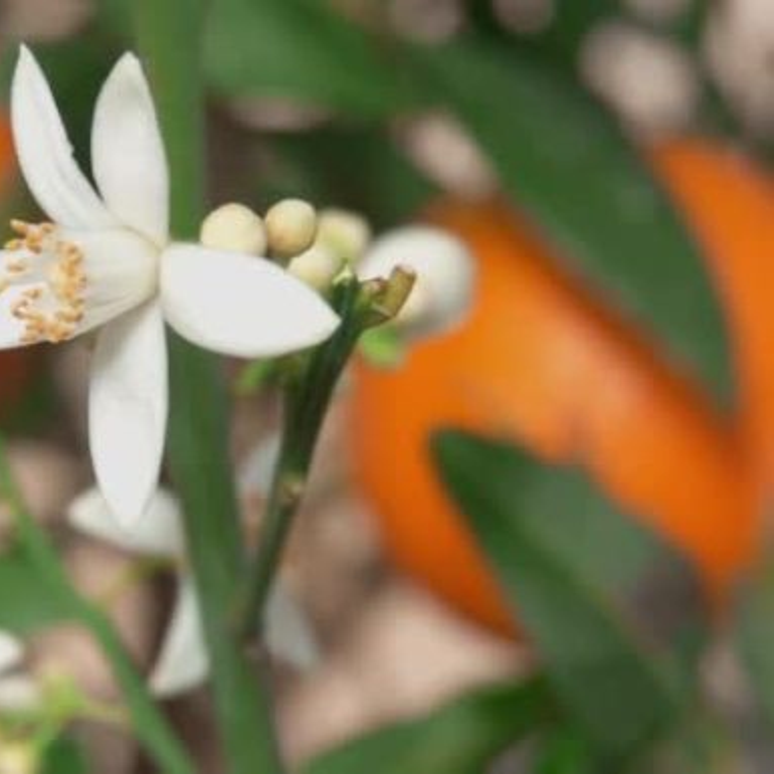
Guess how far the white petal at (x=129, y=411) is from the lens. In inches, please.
11.3

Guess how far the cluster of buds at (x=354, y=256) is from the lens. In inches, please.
12.9

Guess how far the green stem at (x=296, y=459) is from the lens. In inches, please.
11.8

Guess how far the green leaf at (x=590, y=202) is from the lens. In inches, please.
17.7

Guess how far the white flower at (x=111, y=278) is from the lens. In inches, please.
11.4

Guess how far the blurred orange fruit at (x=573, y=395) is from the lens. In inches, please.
17.9

